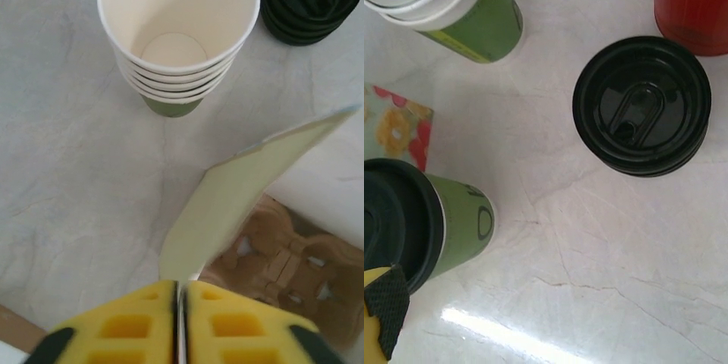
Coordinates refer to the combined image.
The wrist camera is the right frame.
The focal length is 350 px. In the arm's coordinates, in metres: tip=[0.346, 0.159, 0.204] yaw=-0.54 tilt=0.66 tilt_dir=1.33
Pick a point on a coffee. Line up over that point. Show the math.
Coffee: at (391, 223)
Going straight down, the gripper lands at: (629, 237)
Gap right in the image ≈ -0.123 m
Gap up in the image ≈ 0.014 m
Image right, in the arm's axes = (cos(yaw), sin(yaw)) = (cos(-0.54), sin(-0.54)) = (0.858, -0.514)
Image up, in the arm's axes = (-sin(yaw), cos(yaw)) = (0.514, 0.858)
Move = gap right × image right + gap up × image up = -0.123 × (0.858, -0.514) + 0.014 × (0.514, 0.858) = (-0.098, 0.075) m
Target = tip + move = (0.346, 0.159) + (-0.098, 0.075) = (0.248, 0.234) m
Distance to move = √((-0.098)² + 0.075²) = 0.123 m
Lined up already (within 0.02 m)? 0.123 ≥ 0.02, so no
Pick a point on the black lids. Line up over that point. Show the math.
Black lids: at (642, 103)
Going straight down, the gripper lands at: (629, 237)
Gap right in the image ≈ 0.016 m
Gap up in the image ≈ 0.094 m
Image right, in the arm's axes = (cos(yaw), sin(yaw)) = (cos(-0.54), sin(-0.54)) = (0.858, -0.514)
Image up, in the arm's axes = (-sin(yaw), cos(yaw)) = (0.514, 0.858)
Move = gap right × image right + gap up × image up = 0.016 × (0.858, -0.514) + 0.094 × (0.514, 0.858) = (0.062, 0.072) m
Target = tip + move = (0.346, 0.159) + (0.062, 0.072) = (0.408, 0.231) m
Distance to move = √(0.062² + 0.072²) = 0.095 m
Lined up already (within 0.02 m)? 0.095 ≥ 0.02, so no
